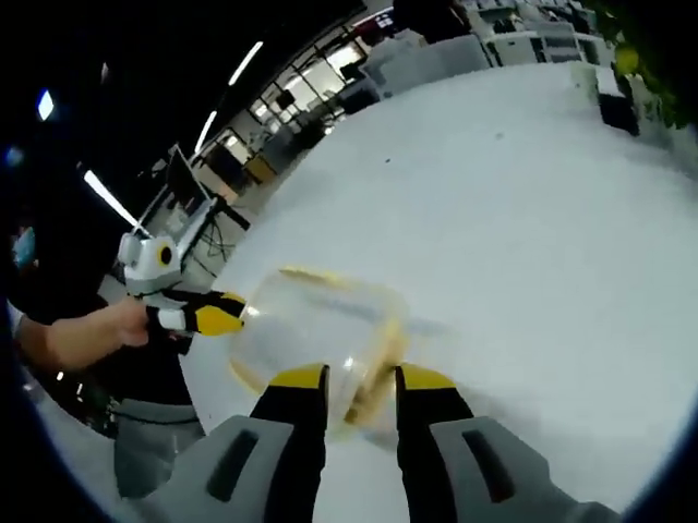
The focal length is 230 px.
Between point (518, 277) and point (345, 72), the one lying at greater depth is point (345, 72).
From the viewpoint of this photo, point (538, 253) is 15 centimetres away.
The z-distance from the camera to point (322, 90) is 440 centimetres.
Looking at point (386, 174) and point (217, 142), what sits nearer the lens is point (386, 174).
In this image, the depth of point (345, 131) is roughly 74 centimetres.
As the crow flies, point (518, 277) to point (386, 174) is 28 centimetres.
